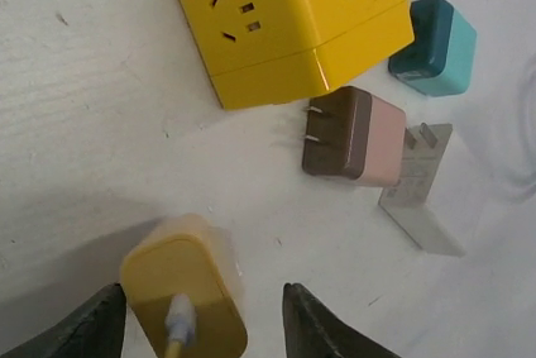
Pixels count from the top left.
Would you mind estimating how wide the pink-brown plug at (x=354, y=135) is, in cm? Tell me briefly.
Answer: About 5.0 centimetres.
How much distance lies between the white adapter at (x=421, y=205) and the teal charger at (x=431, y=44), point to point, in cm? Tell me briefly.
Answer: Roughly 8.3 centimetres.
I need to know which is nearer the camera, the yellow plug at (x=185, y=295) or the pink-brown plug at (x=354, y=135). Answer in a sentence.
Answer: That would be the yellow plug.
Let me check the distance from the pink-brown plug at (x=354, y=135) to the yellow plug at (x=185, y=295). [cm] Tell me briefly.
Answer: Straight line: 11.9 centimetres.
